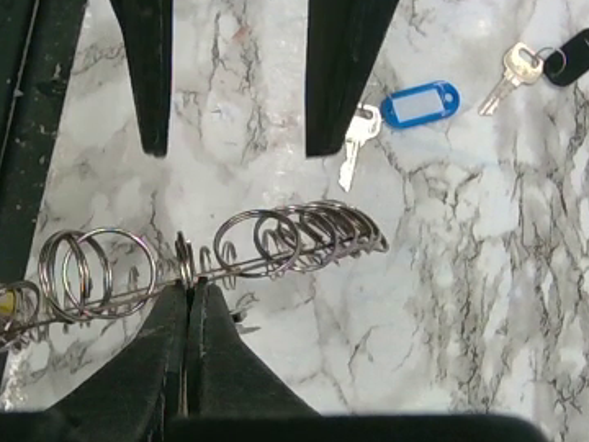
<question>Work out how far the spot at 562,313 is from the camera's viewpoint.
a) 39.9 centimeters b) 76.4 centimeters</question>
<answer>a)</answer>
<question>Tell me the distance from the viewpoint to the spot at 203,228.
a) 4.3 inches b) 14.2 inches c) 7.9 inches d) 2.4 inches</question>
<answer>b)</answer>
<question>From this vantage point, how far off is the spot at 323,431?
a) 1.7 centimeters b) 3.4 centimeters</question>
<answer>b)</answer>
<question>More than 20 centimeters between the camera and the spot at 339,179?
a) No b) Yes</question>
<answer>b)</answer>
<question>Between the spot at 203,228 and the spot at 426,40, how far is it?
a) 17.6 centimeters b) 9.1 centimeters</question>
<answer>a)</answer>
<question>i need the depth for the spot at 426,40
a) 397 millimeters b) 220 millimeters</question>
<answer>a)</answer>
